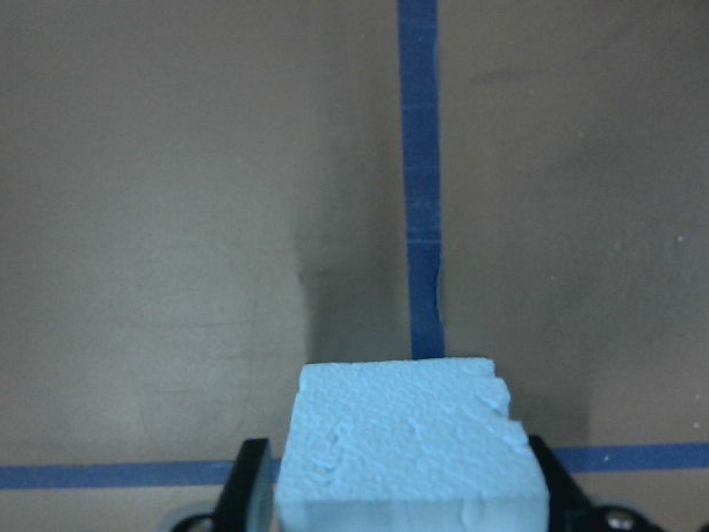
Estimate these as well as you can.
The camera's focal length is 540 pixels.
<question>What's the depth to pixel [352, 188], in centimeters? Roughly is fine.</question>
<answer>Roughly 15 cm from the viewpoint.</answer>
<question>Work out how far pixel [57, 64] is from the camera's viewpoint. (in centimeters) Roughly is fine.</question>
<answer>Looks like 14 cm.</answer>
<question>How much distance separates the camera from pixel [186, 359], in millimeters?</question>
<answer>That's 169 mm.</answer>
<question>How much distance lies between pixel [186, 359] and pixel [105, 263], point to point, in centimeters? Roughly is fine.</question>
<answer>I'd say 4 cm.</answer>
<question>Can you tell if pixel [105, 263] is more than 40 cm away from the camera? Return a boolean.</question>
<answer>False</answer>
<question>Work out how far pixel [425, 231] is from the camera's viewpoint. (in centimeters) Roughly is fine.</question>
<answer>I'd estimate 15 cm.</answer>
